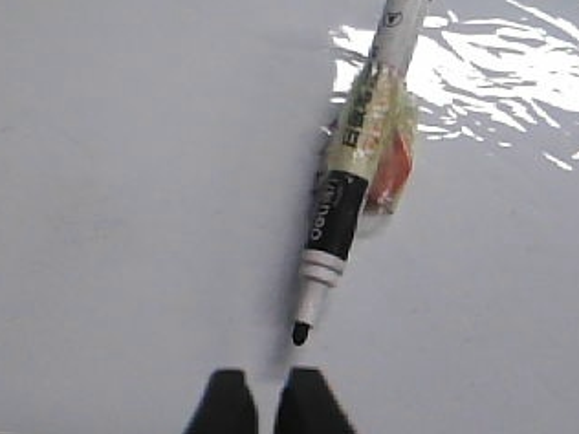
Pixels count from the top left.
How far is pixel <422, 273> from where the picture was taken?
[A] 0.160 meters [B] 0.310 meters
B
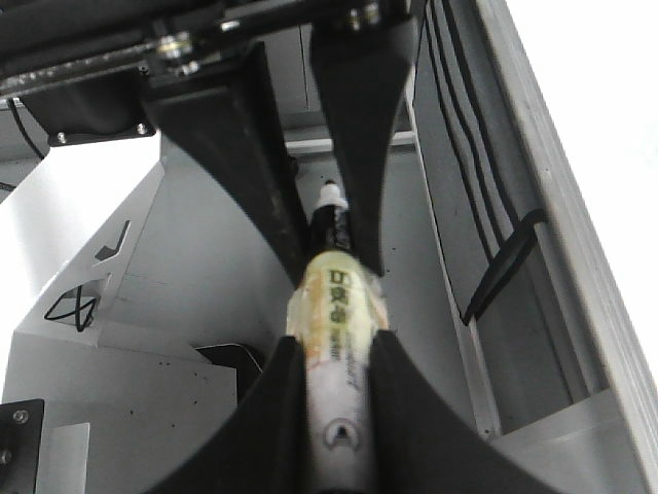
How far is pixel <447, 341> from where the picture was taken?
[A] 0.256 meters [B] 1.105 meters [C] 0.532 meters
B
